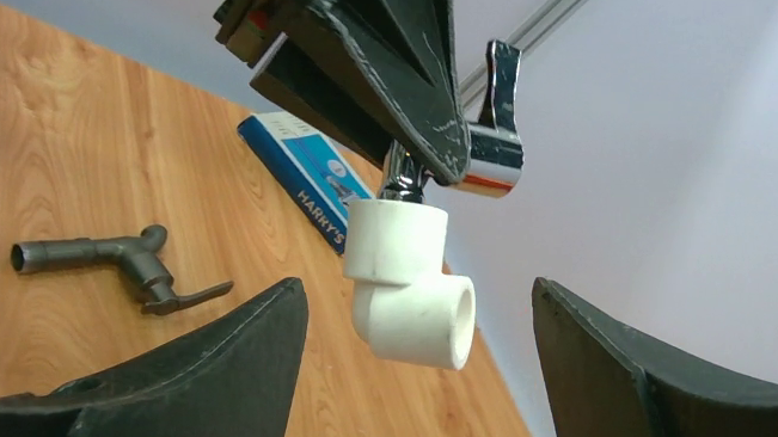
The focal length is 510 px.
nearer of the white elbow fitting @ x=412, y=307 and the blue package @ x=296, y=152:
white elbow fitting
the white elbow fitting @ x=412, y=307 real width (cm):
4
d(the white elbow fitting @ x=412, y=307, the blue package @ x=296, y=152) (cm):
47
